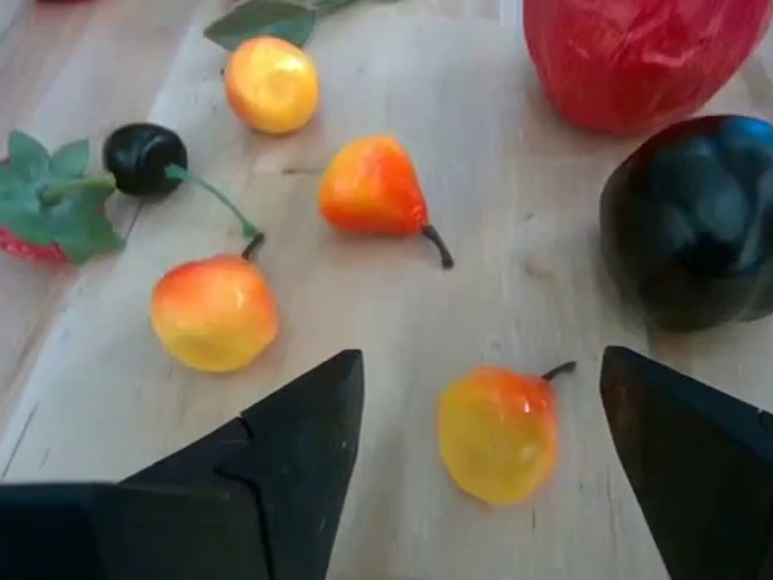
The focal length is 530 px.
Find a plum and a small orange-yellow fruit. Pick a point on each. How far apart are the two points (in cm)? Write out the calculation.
Plum: at (717, 218), depth ≈ 12.4 cm
Small orange-yellow fruit: at (496, 434), depth ≈ 11.6 cm
Gap in the image plane ≈ 7.2 cm
Depth gap = 12.4 − 11.6 = 0.8 cm
Straight-line distance = √(gap in the image plane² + depth gap²) = √(7.2² + 0.8²) = 7.2 cm
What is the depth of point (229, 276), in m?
0.13
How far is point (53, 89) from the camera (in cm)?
20.2
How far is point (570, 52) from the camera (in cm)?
15.9
